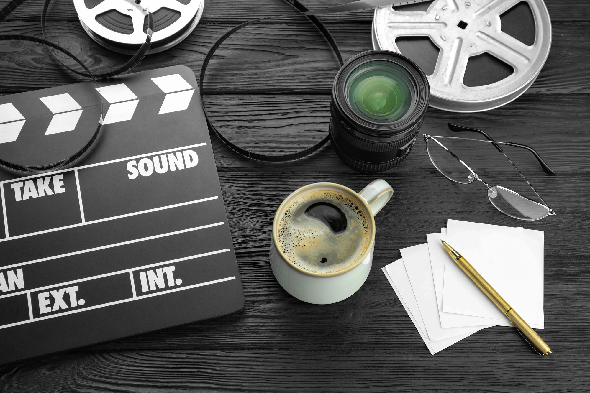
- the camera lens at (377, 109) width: 0.078 metres
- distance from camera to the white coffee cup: 0.481 metres
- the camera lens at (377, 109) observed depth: 0.532 metres
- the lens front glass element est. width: 0.058 metres
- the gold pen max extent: 0.133 metres
